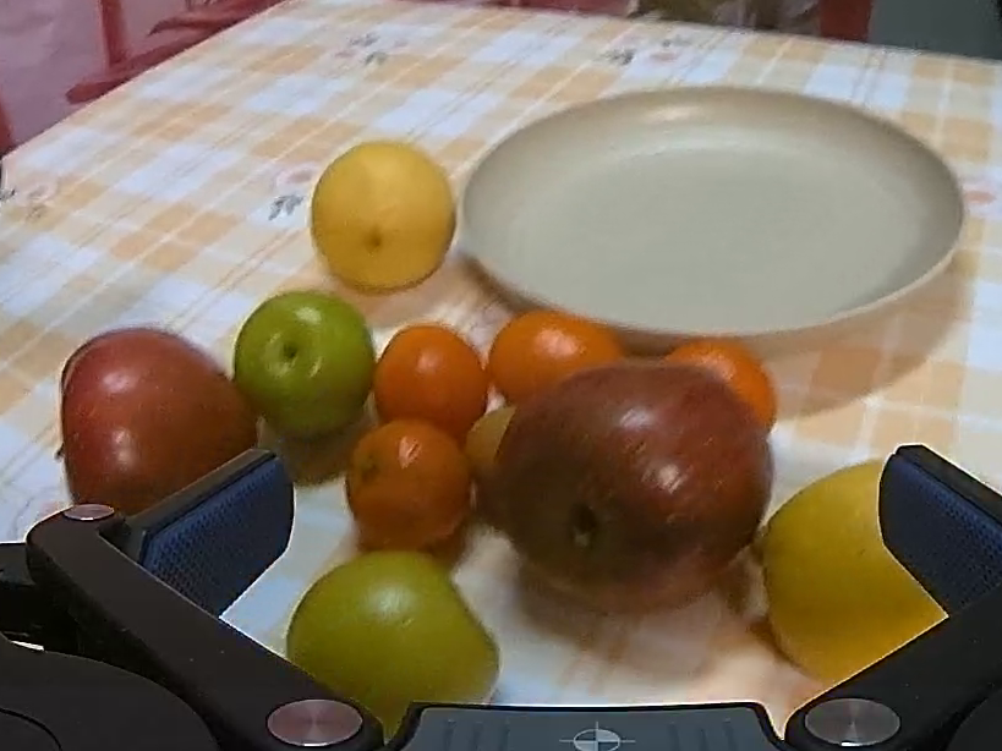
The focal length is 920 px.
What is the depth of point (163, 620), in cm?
6.7
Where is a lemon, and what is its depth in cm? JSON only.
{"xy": [379, 217], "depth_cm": 31.8}
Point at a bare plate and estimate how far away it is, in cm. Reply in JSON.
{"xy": [678, 210], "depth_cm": 37.6}
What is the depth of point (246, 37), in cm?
65.2
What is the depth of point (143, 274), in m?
0.369
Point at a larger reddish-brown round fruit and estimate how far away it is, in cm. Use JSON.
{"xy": [630, 476], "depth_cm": 19.3}
